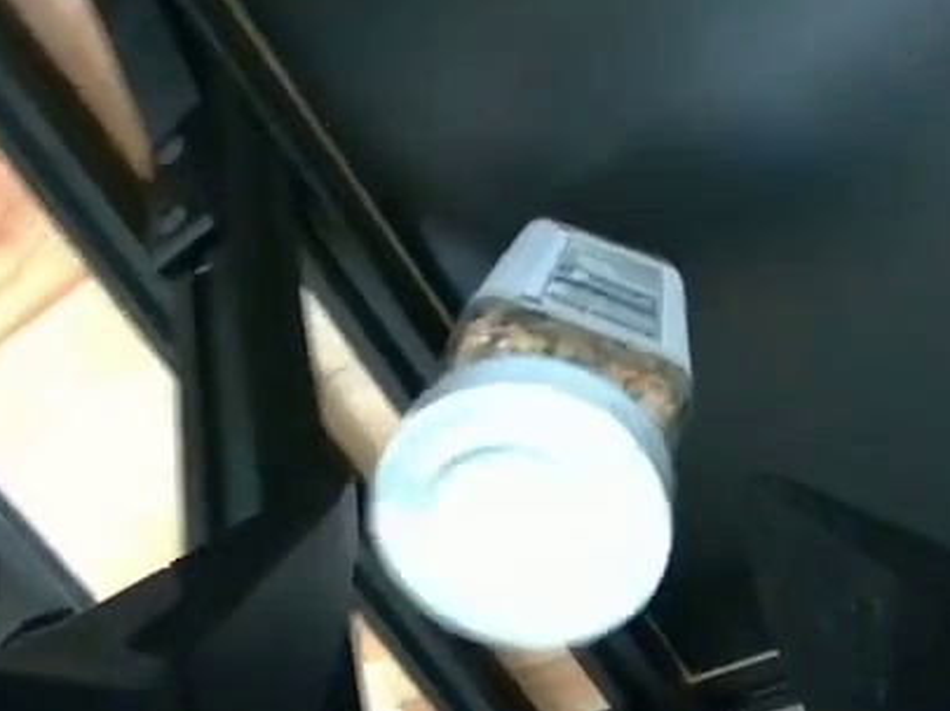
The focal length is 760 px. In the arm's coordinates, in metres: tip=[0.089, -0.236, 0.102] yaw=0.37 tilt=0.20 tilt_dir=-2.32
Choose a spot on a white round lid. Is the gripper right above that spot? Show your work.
White round lid: at (524, 524)
Going straight down, the gripper lands at: (553, 501)
Error right in the picture: about -0.004 m
Error up in the picture: about -0.004 m
Picture right, in the arm's axes = (cos(yaw), sin(yaw)) = (cos(0.37), sin(0.37)) = (0.932, 0.362)
Picture up, in the arm's axes = (-sin(yaw), cos(yaw)) = (-0.362, 0.932)
Move = error right * picture right + error up * picture up = -0.004 * (0.932, 0.362) + (-0.004) * (-0.362, 0.932) = (-0.002, -0.005) m
Target = tip + move = (0.089, -0.236) + (-0.002, -0.005) = (0.087, -0.241) m
Distance to move = sqrt((-0.002)^2 + (-0.005)^2) = 0.005 m
Lined up (within 0.02 m)? 0.005 < 0.02, so yes
